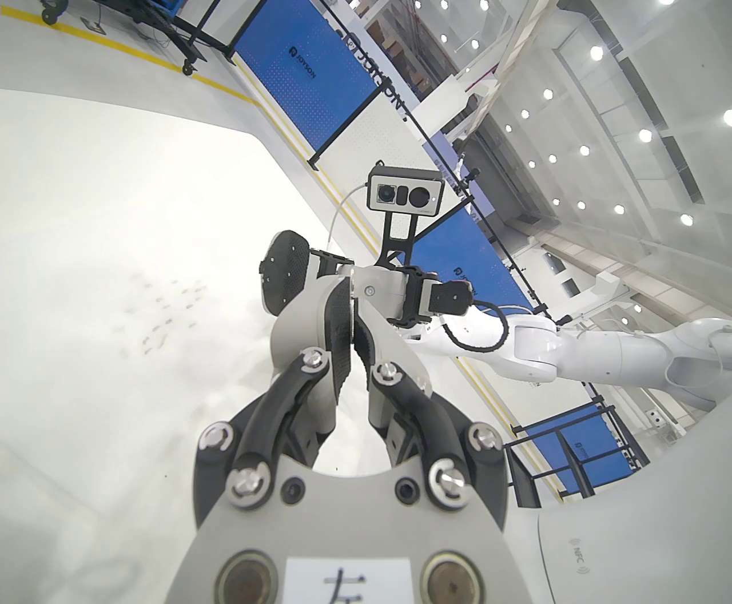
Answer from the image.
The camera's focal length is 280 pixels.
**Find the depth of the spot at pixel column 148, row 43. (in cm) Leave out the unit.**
176.5

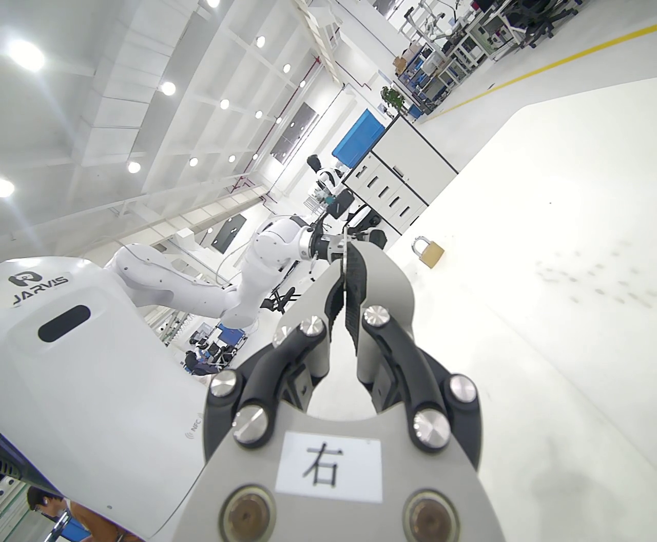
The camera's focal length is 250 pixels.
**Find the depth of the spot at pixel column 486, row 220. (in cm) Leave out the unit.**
41.0

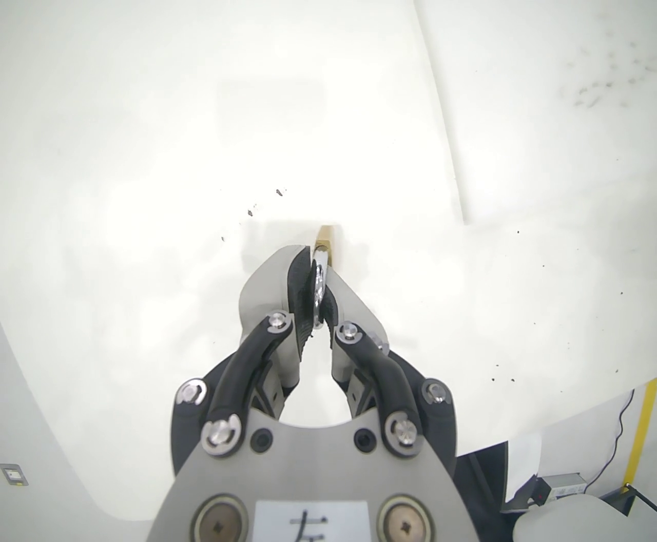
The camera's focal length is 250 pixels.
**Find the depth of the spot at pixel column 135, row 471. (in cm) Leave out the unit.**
20.6

